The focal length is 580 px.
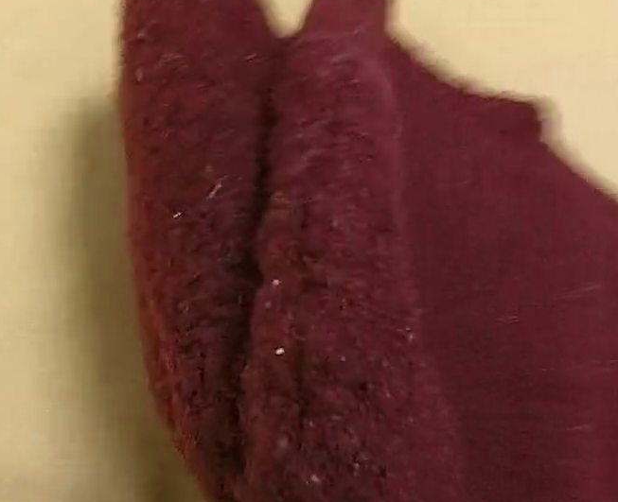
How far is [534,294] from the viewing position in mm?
227

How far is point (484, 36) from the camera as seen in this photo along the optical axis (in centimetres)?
29.7

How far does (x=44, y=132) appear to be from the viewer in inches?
7.84

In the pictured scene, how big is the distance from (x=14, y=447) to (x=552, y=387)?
0.660 ft

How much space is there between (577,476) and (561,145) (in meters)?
0.17

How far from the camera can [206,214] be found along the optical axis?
0.13 metres

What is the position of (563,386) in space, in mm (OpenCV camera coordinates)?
(105, 53, 220)

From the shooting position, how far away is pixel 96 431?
0.17 metres

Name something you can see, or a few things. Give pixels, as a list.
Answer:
- maroon knit garment (327, 320)

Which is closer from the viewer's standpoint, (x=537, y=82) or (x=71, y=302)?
(x=71, y=302)

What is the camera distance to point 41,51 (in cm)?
20.8

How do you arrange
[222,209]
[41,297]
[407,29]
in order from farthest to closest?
[407,29] > [41,297] > [222,209]

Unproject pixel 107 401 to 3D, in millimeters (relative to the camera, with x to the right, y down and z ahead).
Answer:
(-65, 46, 176)

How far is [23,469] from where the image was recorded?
0.16 m

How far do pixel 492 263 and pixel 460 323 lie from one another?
0.03m

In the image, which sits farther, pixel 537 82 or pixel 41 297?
pixel 537 82

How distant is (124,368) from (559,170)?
0.693 feet

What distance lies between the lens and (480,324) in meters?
0.21
